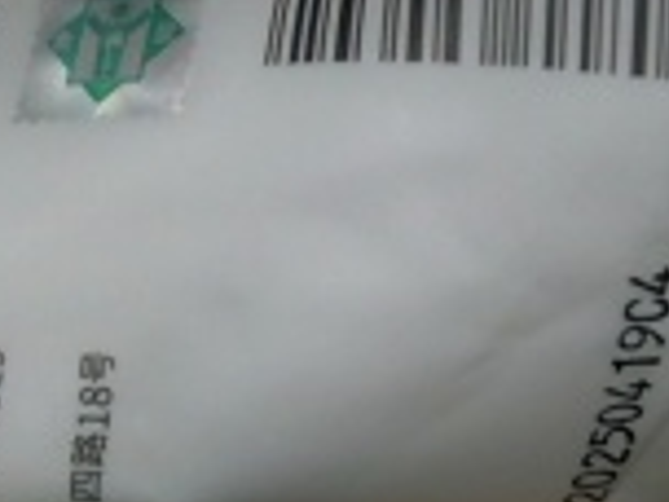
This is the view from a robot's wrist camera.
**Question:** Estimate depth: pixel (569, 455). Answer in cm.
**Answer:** The range from the camera to pixel (569, 455) is 6.2 centimetres.

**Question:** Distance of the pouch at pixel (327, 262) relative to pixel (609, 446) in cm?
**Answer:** The distance from pixel (609, 446) to the pouch at pixel (327, 262) is 2.3 centimetres.

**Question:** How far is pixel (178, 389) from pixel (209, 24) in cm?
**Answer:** The actual distance between pixel (178, 389) and pixel (209, 24) is close to 2.3 centimetres.

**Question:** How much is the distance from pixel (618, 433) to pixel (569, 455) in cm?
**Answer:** As the crow flies, pixel (618, 433) to pixel (569, 455) is 0.4 centimetres.

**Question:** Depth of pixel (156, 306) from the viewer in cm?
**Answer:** Looking through the camera, pixel (156, 306) is about 6.1 centimetres away.

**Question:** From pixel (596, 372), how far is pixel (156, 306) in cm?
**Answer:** The distance from pixel (596, 372) to pixel (156, 306) is 2.8 centimetres.

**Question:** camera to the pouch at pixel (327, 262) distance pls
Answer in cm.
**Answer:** By my estimate, the pouch at pixel (327, 262) is 5.9 centimetres from the camera.

